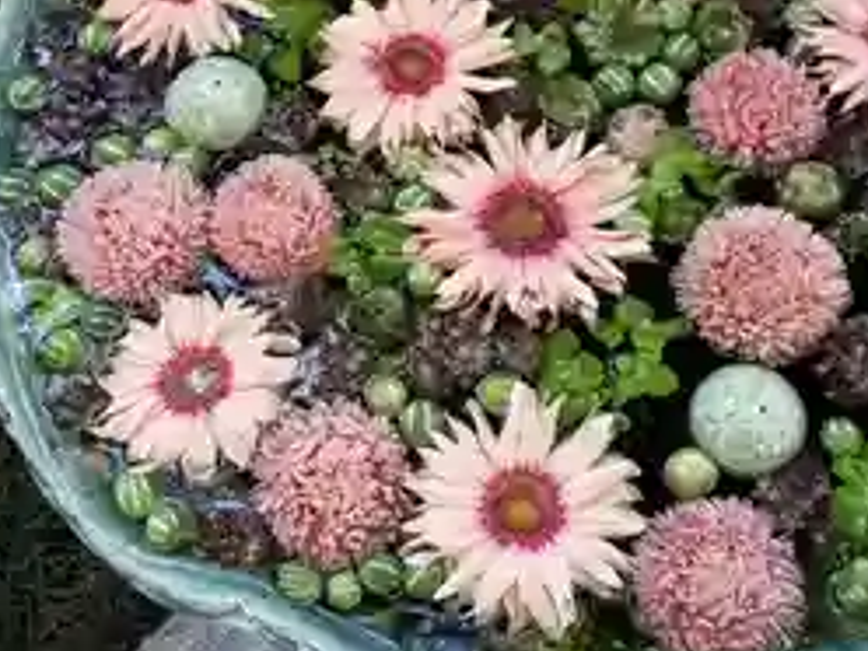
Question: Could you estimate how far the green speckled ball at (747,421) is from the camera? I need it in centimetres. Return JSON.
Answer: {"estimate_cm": 136}

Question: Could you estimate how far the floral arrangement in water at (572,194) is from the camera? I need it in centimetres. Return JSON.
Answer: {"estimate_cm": 139}

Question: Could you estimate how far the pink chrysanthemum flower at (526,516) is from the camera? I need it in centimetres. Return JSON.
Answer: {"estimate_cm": 134}

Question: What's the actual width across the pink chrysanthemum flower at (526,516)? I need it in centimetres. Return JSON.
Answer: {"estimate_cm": 9}

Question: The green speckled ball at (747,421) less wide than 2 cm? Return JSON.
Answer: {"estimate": false}

